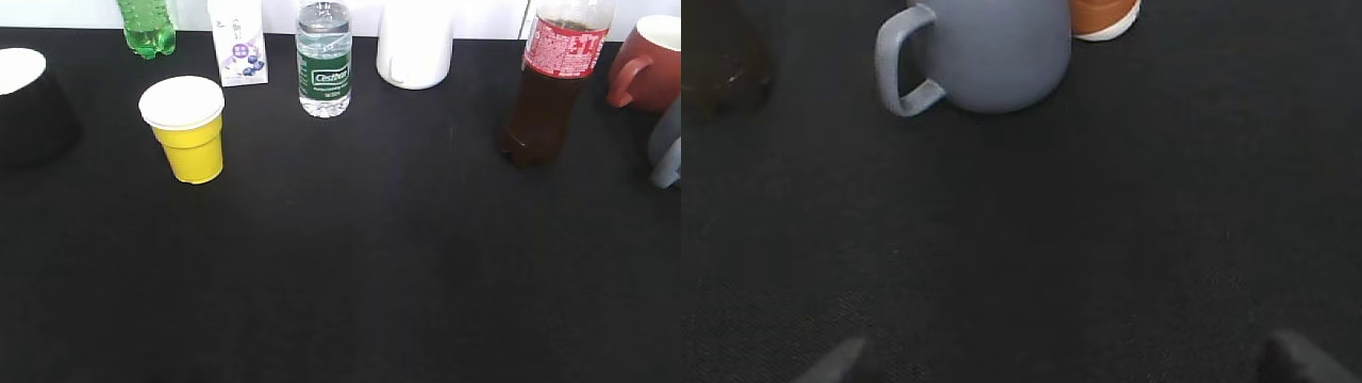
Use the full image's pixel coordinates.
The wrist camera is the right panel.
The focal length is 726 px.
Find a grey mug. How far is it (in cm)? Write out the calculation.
Pixel: (984, 15)
Endpoints: (896, 15), (1068, 9)
Apparent span = sqrt((1068 - 896)^2 + (15 - 9)^2) = 172 px
True span: about 8.1 cm
Depth = focal length * true span / apparent span = 726 * 8.1 / 172 = 34.2 cm
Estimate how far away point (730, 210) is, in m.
0.33
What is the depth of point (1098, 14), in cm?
37.9
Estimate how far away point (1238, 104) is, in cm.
35.4
